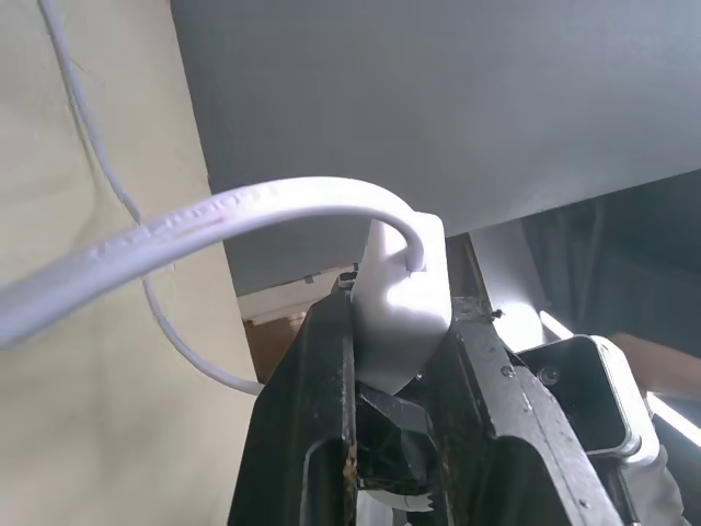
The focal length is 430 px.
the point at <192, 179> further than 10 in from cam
Yes
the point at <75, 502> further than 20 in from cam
No
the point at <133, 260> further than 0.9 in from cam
Yes
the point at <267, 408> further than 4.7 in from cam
No
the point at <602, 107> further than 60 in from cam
No
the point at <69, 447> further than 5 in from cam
Yes
